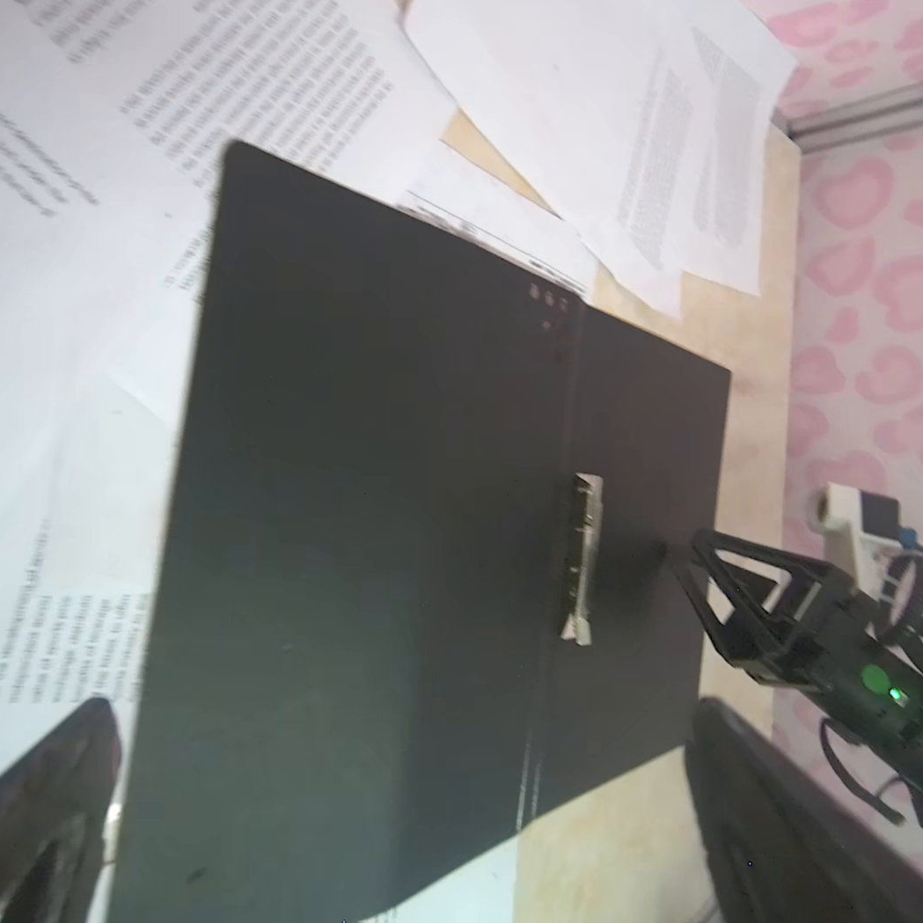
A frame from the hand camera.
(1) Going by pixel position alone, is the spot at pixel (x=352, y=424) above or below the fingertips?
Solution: above
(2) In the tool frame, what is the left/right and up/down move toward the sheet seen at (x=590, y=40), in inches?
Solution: 5.2 in to the right, 4.3 in up
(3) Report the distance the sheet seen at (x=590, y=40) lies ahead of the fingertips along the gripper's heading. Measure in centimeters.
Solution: 38.2 cm
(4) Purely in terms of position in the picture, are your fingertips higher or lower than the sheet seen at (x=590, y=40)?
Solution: lower
